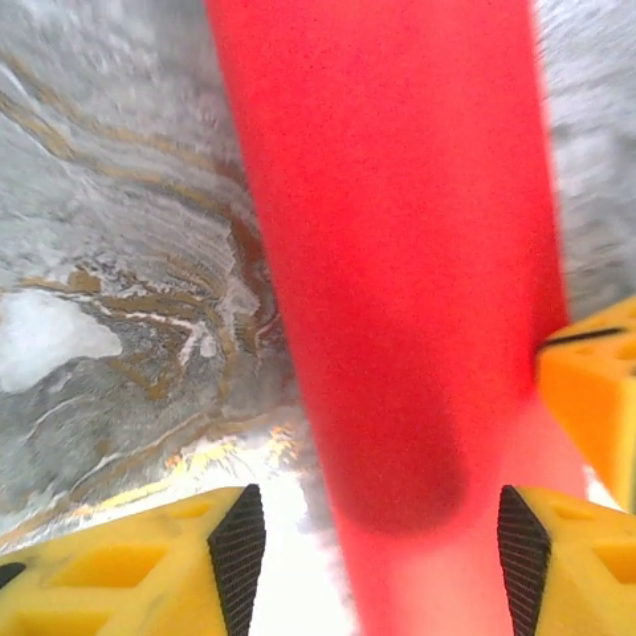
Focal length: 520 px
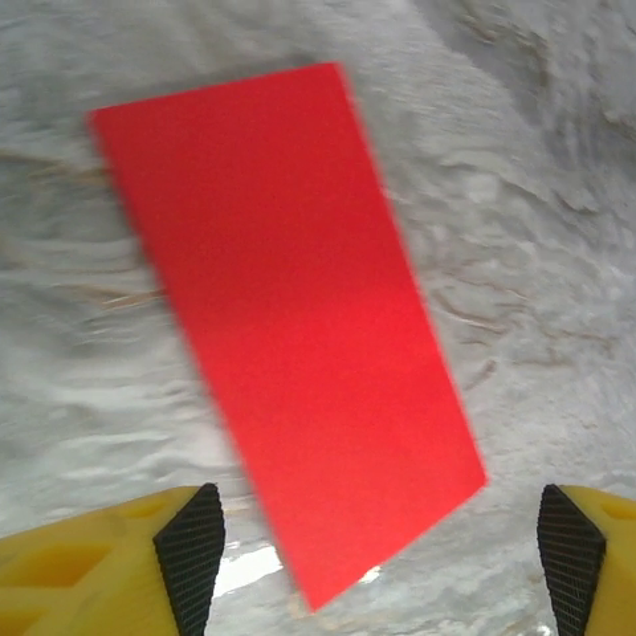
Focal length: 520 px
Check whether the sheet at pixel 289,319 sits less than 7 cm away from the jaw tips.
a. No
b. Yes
a
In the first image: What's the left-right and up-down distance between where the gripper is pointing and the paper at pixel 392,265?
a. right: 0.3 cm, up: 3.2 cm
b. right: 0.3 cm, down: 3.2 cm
a
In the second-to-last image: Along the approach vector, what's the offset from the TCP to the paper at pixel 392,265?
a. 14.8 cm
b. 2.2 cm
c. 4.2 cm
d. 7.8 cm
c
